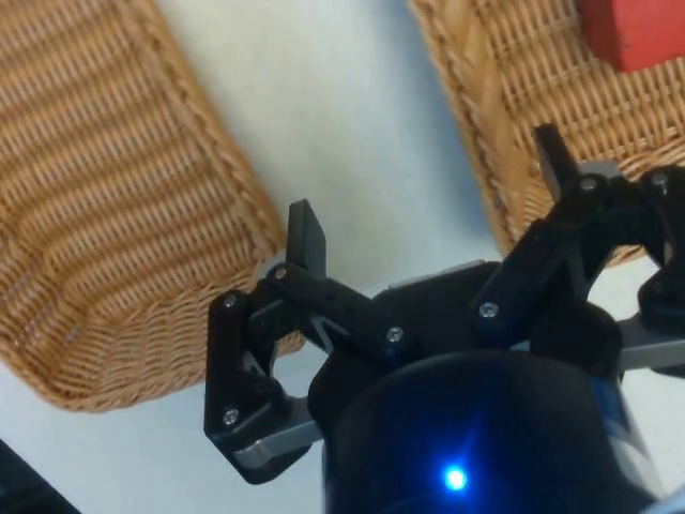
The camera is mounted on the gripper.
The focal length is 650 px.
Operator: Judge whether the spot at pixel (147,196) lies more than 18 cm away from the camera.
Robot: yes
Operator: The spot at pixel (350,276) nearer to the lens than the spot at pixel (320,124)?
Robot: no
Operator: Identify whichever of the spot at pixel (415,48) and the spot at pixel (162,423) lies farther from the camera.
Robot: the spot at pixel (162,423)
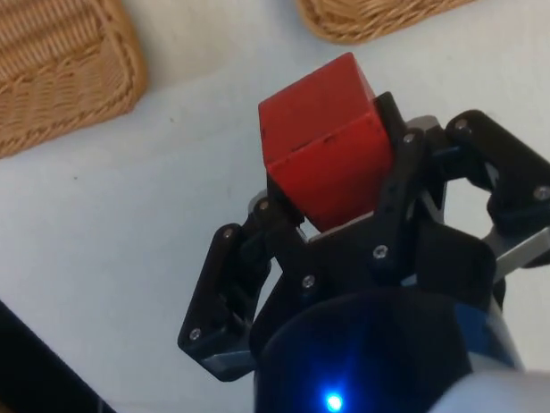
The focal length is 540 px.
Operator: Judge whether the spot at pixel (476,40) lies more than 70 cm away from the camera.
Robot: no
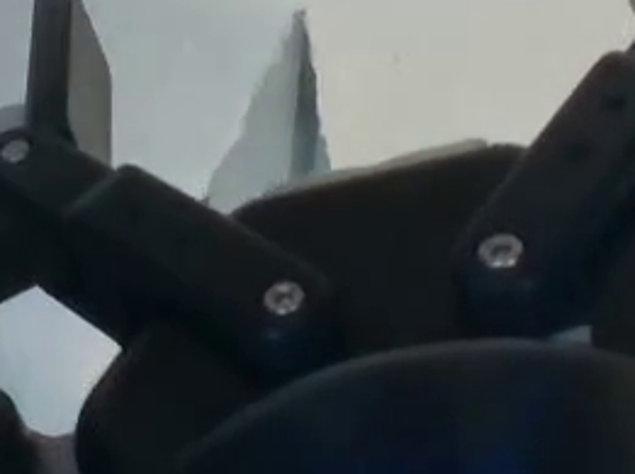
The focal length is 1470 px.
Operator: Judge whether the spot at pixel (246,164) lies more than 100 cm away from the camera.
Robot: no
